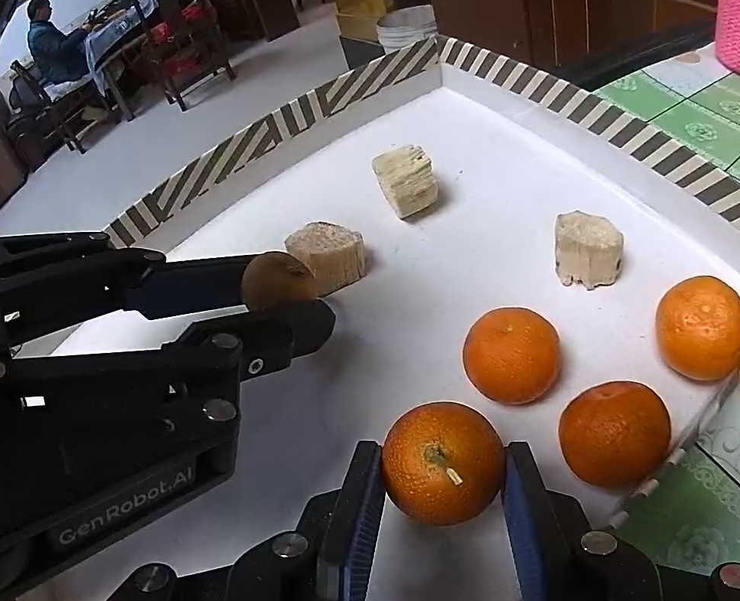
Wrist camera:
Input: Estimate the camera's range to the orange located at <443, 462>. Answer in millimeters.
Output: 100 mm.
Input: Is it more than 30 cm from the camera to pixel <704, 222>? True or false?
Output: False.
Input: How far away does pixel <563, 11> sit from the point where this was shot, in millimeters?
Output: 1068 mm.
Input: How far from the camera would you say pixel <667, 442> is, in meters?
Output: 0.101 m.
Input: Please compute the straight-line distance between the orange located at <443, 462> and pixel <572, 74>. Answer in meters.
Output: 0.273 m.
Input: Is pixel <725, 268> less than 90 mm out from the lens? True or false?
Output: False.
